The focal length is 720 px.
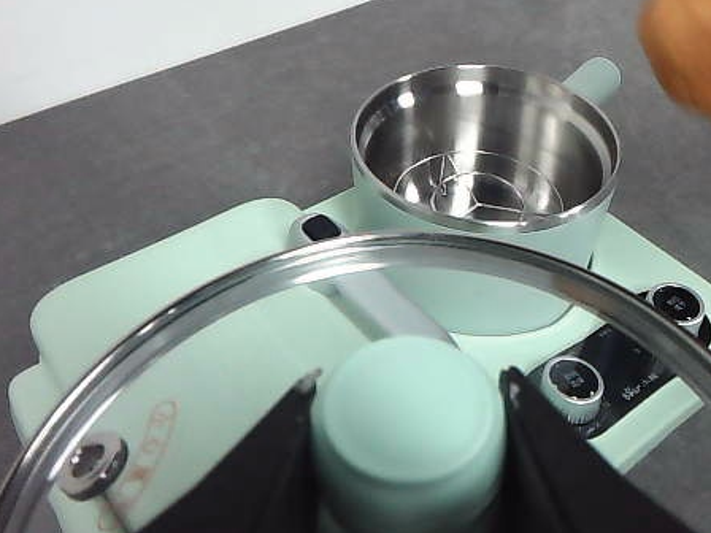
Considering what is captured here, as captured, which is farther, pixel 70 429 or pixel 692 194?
pixel 692 194

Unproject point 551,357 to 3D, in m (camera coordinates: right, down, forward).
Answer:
(0.105, 0.049, 0.384)

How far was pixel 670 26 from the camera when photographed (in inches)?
8.44

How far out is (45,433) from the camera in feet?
0.500

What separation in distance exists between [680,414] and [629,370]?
0.111 ft

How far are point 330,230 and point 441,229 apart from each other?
0.195 feet

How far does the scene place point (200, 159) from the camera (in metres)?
0.630

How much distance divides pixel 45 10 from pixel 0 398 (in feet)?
1.151

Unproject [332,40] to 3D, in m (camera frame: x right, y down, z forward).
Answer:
(-0.025, -0.244, 0.768)

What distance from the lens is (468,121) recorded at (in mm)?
478

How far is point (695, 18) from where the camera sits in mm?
207

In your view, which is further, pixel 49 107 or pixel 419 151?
pixel 49 107

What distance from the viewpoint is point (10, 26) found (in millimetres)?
630

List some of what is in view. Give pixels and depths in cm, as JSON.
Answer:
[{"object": "lid", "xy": [415, 430], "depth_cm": 9.5}]

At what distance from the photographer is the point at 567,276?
6.64 inches

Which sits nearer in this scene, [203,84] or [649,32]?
[649,32]

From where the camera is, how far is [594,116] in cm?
43.1

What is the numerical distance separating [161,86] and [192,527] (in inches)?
27.09
